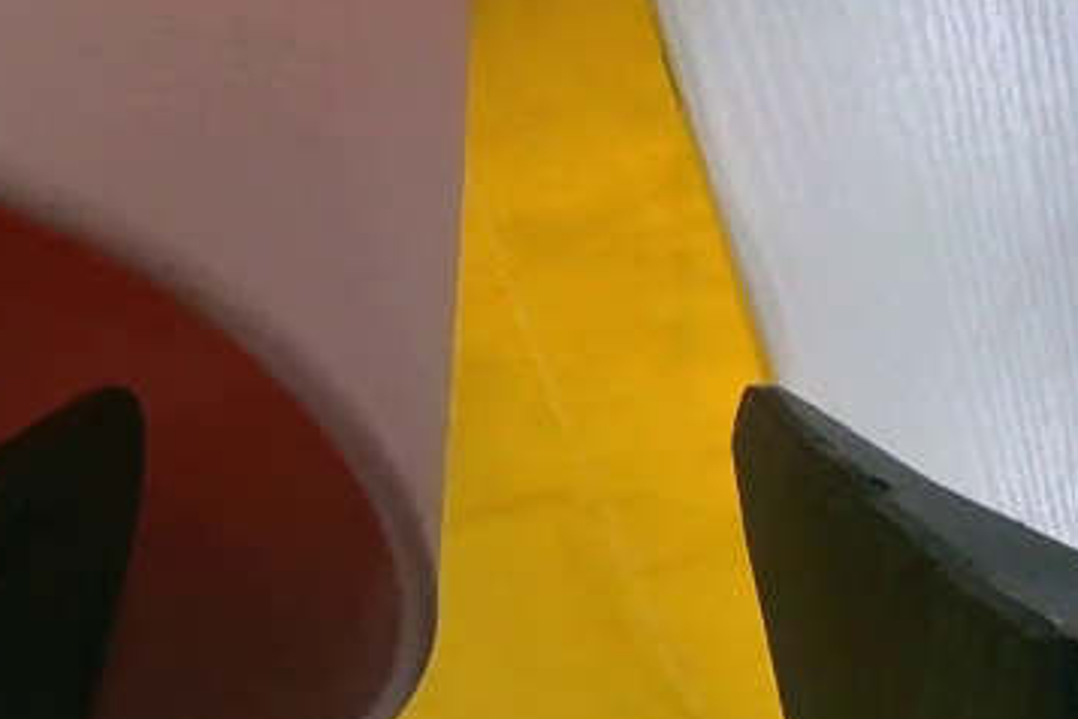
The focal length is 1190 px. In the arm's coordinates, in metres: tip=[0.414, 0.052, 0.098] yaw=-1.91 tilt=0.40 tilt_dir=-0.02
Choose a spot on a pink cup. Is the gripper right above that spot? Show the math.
Pink cup: at (164, 22)
Where the gripper would land: (435, 403)
Error right in the picture ≈ -0.018 m
Error up in the picture ≈ 0.057 m
Picture right, in the arm's axes = (cos(yaw), sin(yaw)) = (cos(-1.91), sin(-1.91)) = (-0.333, -0.943)
Picture up, in the arm's axes = (-sin(yaw), cos(yaw)) = (0.943, -0.333)
Move = error right × picture right + error up × picture up = -0.018 × (-0.333, -0.943) + 0.057 × (0.943, -0.333) = (0.060, -0.002) m
New position = tip + move = (0.414, 0.052) + (0.060, -0.002) = (0.474, 0.050) m
Distance to move = √(0.060² + (-0.002)²) = 0.060 m
Lined up (within 0.02 m)? 0.060 ≥ 0.02, so no
